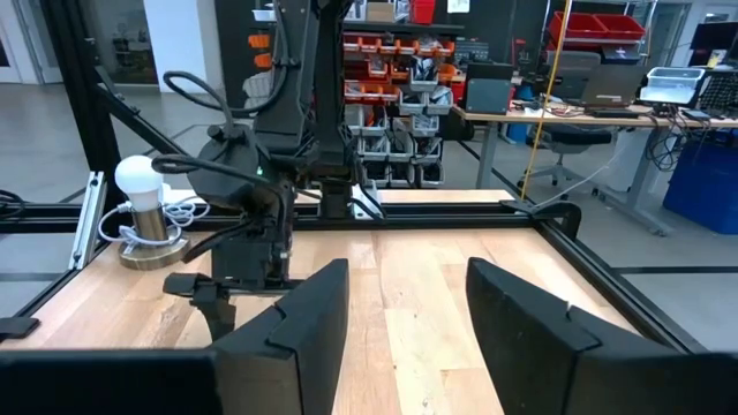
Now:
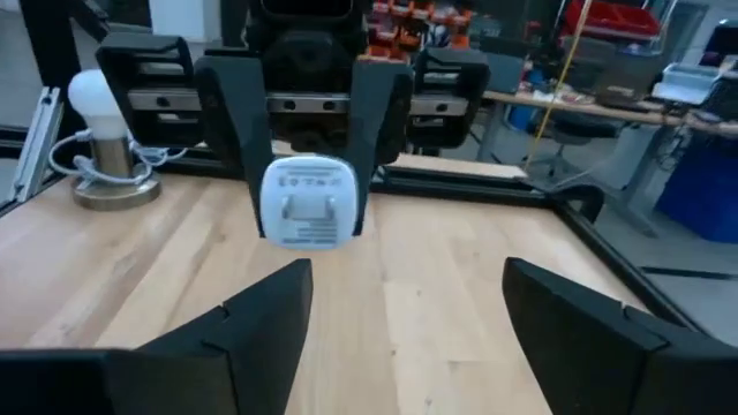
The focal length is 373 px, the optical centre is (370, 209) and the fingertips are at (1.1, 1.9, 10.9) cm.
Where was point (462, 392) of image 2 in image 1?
[452, 394]
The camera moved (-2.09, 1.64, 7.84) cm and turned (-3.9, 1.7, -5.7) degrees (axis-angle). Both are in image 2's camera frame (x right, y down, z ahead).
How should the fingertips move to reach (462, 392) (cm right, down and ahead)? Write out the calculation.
In image 1: (452, 394)
Lens distortion: small
Corrected for the turn = (452, 394) rotated by (3.9, -1.7, 5.7) degrees = (421, 369)
Parallax in x = 421 - 462 = -41 px
Pixels from centre = 421 - 370 = 51 px
Depth = (focal length · move right - pixels from centre · move ahead) / parallax = (373 · (-2.09) - 51 · 7.84) / (-41) = (-779.57 - 399.84) / (-41) = -1179.41 / (-41) = 28.8 cm
Right of the camera = (x - centre x) · depth / focal length = (462 - 370) · 28.8 / 373 = 7.1 cm
Down from the camera = (y - centre y) · depth / focal length = (392 - 209) · 28.8 / 373 = 14.1 cm
From the fingertips = (right, down, depth) - fingertips = (7.1, 14.1, 28.8) - (1.1, 1.9, 10.9) = (6.0, 12.2, 17.9) cm
Would closing now pinch that exact spot? no
